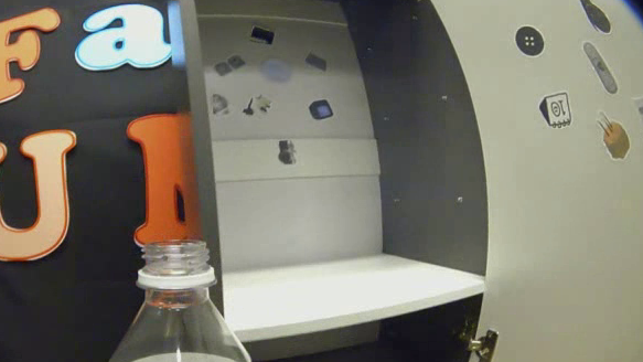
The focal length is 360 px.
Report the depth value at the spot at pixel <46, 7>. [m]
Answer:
0.643
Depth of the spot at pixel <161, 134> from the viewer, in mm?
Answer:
698
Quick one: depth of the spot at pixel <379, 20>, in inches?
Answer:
25.1
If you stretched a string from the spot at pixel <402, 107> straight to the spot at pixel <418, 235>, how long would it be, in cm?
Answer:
25.1
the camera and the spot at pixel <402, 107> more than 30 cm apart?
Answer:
yes
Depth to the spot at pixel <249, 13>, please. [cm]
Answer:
66.4
